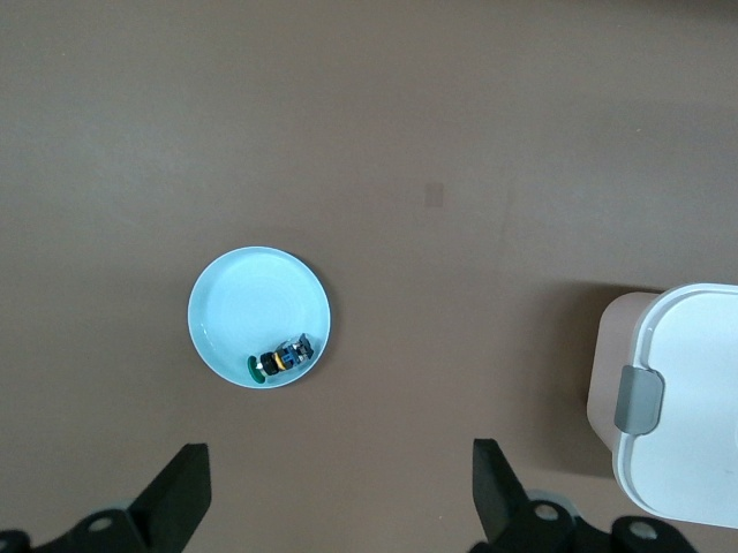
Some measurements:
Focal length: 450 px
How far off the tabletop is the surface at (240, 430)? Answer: 0 millimetres
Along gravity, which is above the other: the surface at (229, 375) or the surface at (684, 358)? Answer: the surface at (684, 358)
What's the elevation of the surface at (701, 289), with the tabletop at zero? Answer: 151 millimetres
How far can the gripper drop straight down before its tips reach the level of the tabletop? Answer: 419 millimetres
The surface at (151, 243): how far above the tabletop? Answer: 0 millimetres
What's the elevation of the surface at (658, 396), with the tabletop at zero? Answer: 154 millimetres
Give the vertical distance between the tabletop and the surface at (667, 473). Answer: 154 millimetres
